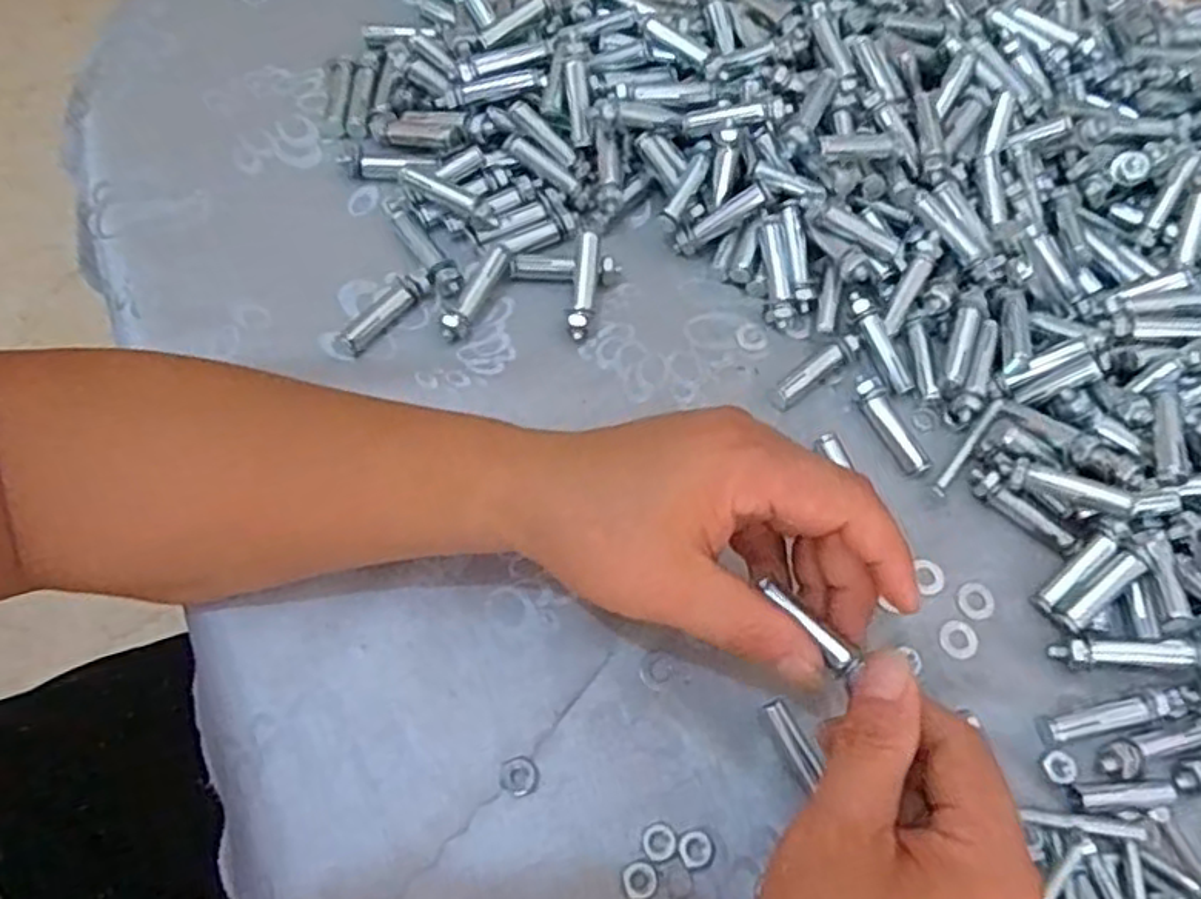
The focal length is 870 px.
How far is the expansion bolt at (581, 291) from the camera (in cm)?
42.3
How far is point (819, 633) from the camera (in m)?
0.306
